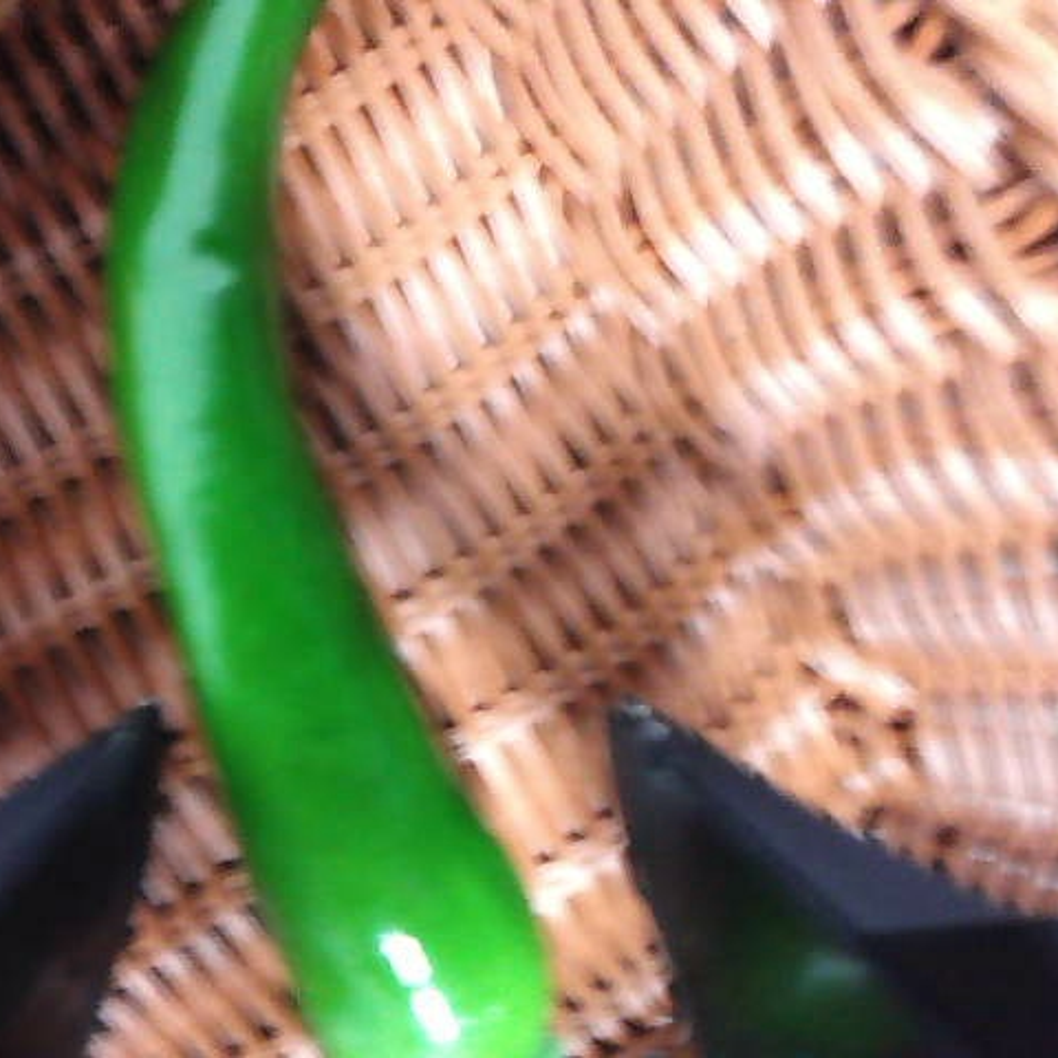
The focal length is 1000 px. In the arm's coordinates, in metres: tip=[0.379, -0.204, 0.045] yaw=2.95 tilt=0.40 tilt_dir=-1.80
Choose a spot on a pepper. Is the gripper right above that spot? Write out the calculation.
Pepper: at (261, 598)
Where the gripper would land: (396, 770)
Error right in the picture ≈ -0.016 m
Error up in the picture ≈ 0.022 m
Picture right, in the arm's axes = (cos(yaw), sin(yaw)) = (cos(2.95), sin(2.95)) = (-0.982, 0.190)
Picture up, in the arm's axes = (-sin(yaw), cos(yaw)) = (-0.190, -0.982)
Move = error right · picture right + error up · picture up = -0.016 · (-0.982, 0.190) + 0.022 · (-0.190, -0.982) = (0.012, -0.025) m
Target = tip + move = (0.379, -0.204) + (0.012, -0.025) = (0.391, -0.229) m
Distance to move = √(0.012² + (-0.025)²) = 0.028 m
Lined up (within 0.02 m)? 0.028 ≥ 0.02, so no
